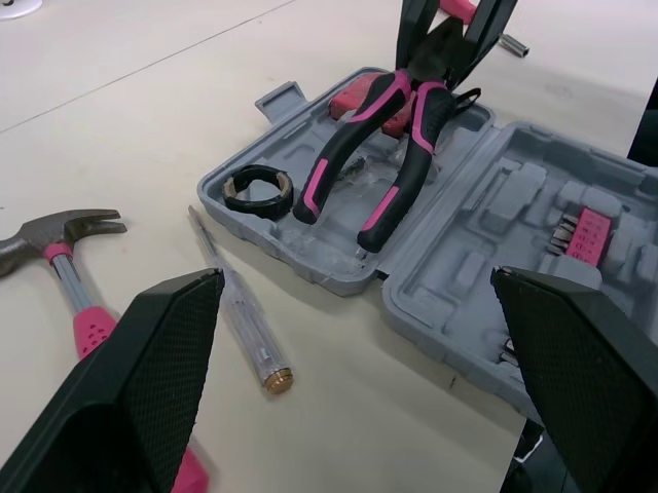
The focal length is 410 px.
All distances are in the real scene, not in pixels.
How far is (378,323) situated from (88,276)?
16.6 centimetres

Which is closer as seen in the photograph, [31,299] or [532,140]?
[31,299]

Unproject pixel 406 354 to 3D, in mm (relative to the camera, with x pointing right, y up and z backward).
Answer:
(39, -52, -196)

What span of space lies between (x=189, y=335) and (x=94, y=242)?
20.4 cm

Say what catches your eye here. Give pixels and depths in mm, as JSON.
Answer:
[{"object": "red tape measure", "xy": [349, 101], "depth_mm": 301}]

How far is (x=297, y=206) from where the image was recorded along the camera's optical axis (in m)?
0.211

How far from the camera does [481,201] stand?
251mm

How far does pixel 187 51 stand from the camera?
0.417 m

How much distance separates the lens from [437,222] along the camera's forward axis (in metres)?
0.238

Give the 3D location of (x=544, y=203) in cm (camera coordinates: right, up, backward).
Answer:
(14.0, 2.8, -25.4)

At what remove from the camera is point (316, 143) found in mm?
288

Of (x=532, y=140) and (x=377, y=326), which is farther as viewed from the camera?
(x=532, y=140)

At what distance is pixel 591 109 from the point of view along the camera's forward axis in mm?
344

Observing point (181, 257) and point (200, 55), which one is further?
point (200, 55)

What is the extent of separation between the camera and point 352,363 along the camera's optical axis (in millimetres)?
194

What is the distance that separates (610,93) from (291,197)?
323 mm

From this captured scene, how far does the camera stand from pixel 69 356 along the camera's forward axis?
0.650ft

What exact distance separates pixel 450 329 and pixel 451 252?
0.159ft
